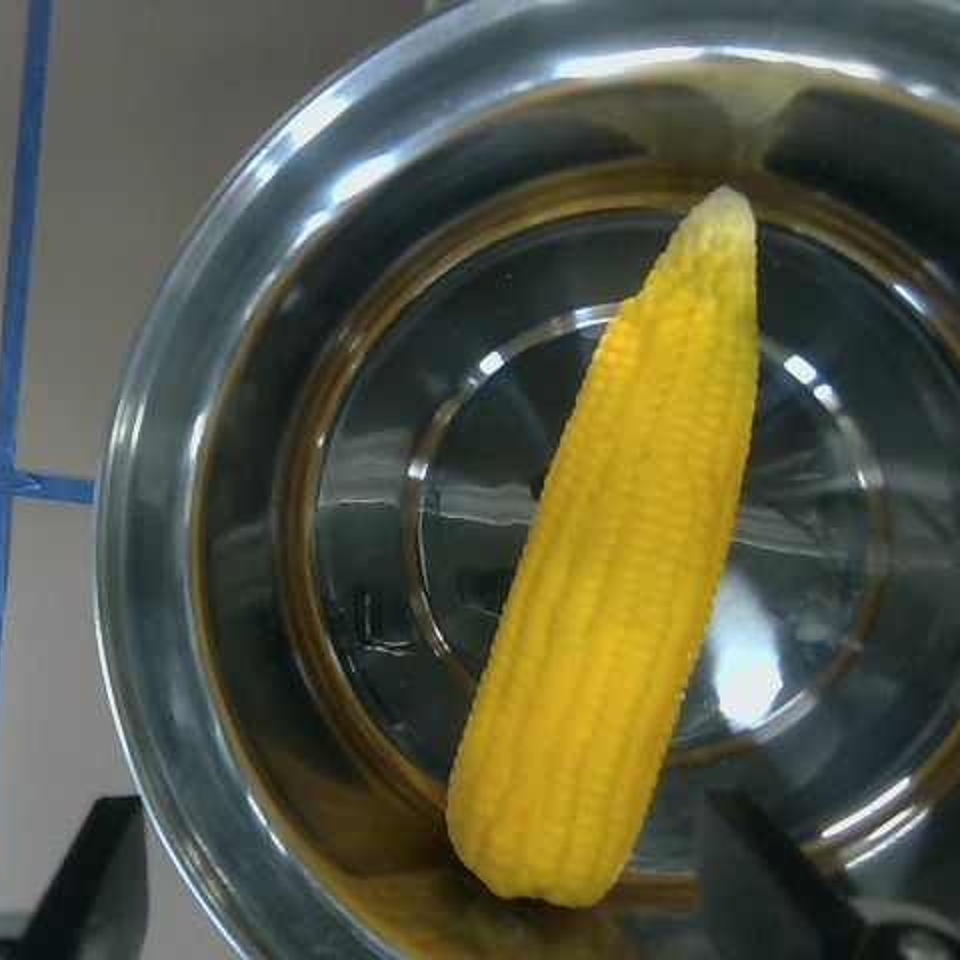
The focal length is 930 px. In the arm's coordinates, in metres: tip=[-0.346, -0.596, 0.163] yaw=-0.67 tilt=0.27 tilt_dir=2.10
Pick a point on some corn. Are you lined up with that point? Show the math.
Corn: at (605, 615)
Spot straight below the gripper: (462, 715)
Offset right in the picture ≈ 0.034 m
Offset up in the picture ≈ 0.027 m
Picture right, in the arm's axes = (cos(yaw), sin(yaw)) = (cos(-0.67), sin(-0.67)) = (0.784, -0.621)
Picture up, in the arm's axes = (-sin(yaw), cos(yaw)) = (0.621, 0.784)
Move = offset right × picture right + offset up × picture up = 0.034 × (0.784, -0.621) + 0.027 × (0.621, 0.784) = (0.043, 0.000) m
New position = tip + move = (-0.346, -0.596) + (0.043, 0.000) = (-0.303, -0.596) m
Length of the move = √(0.043² + 0.000²) = 0.043 m
Lined up (within 0.02 m)? 0.043 ≥ 0.02, so no
